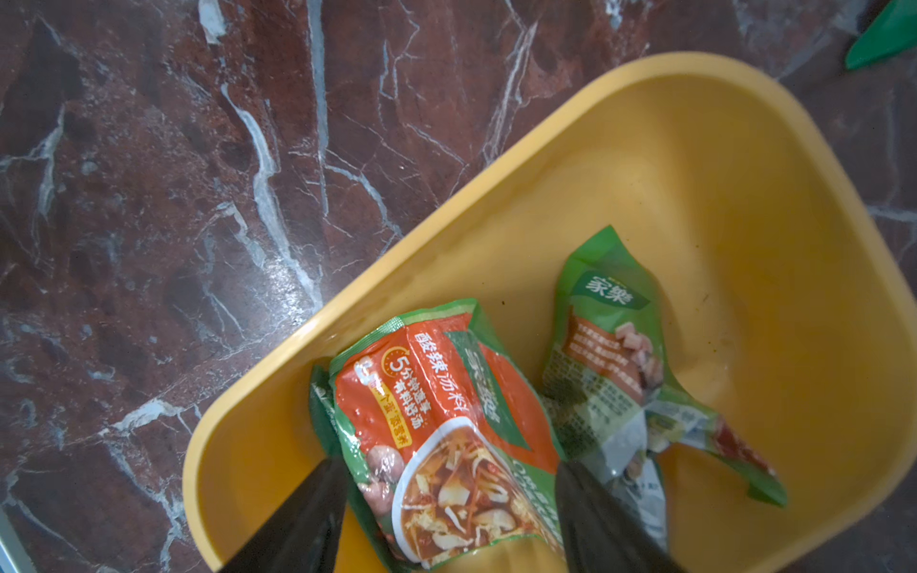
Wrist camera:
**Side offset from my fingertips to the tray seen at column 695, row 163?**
92 mm to the right

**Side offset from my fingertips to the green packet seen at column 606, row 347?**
62 mm to the right

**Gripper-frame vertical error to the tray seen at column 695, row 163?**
73 mm up

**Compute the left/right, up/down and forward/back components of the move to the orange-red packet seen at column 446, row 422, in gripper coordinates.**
2 mm to the left; 37 mm down; 51 mm forward

